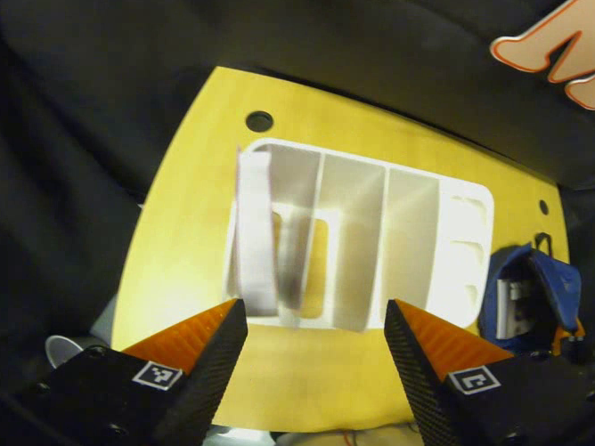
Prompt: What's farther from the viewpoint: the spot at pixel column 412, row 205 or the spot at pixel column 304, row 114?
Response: The spot at pixel column 304, row 114.

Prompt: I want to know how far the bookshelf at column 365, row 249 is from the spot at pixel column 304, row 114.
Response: About 34.8 cm.

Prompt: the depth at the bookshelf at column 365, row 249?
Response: About 35.6 cm.

